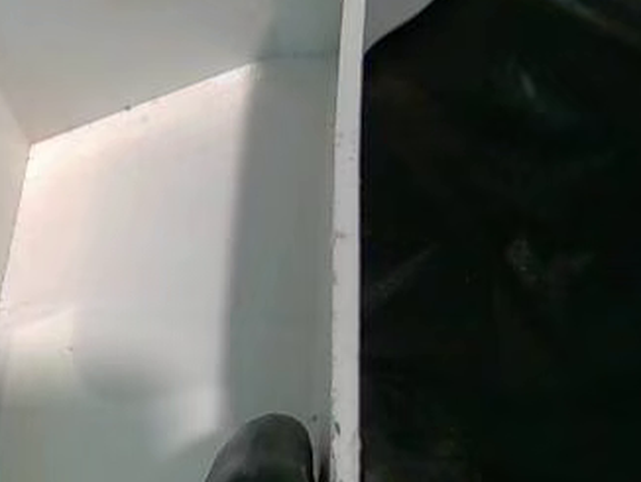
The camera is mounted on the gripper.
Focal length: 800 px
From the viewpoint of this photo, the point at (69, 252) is 0.12 m away.
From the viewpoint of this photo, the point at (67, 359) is 0.11 m away.
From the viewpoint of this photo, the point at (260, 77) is 0.13 m away.
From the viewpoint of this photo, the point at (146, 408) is 0.10 m away.
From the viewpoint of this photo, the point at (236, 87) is 0.13 m away.
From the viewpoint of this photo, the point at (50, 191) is 0.13 m away.
